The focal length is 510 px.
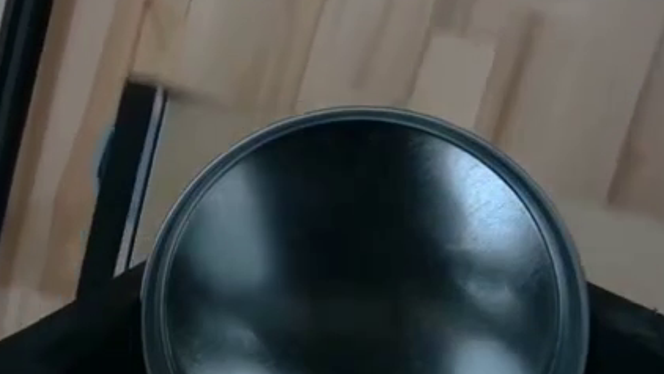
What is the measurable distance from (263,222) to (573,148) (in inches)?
11.73

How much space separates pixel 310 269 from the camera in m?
0.079

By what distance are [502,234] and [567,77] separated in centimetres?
28.3

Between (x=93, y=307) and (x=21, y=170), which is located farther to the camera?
(x=21, y=170)

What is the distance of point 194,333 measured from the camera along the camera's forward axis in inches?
3.02

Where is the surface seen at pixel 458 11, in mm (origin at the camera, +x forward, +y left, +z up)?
(324, -79, 110)

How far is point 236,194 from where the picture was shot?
0.266 ft

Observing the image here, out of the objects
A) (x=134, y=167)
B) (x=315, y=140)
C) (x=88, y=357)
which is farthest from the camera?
(x=134, y=167)

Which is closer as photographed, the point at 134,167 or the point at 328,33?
the point at 134,167

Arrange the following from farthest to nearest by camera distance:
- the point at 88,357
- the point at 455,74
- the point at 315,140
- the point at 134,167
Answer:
the point at 455,74, the point at 134,167, the point at 315,140, the point at 88,357

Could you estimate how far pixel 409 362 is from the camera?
7.7cm

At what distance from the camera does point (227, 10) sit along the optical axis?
12.96 inches

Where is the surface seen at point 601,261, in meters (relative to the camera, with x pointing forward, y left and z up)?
(0.187, -0.097, -0.027)

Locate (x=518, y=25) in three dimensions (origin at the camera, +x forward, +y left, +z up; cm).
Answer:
(32.4, -11.6, 10.1)

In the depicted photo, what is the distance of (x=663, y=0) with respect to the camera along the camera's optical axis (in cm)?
32.0

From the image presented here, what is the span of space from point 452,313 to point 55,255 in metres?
0.341

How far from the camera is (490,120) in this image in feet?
1.077

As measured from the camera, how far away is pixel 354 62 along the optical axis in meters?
0.329

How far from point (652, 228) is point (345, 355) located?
15.6 cm

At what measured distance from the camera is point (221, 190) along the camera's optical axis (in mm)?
81

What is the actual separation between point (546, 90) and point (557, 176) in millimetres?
55

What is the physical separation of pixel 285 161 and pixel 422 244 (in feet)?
0.083
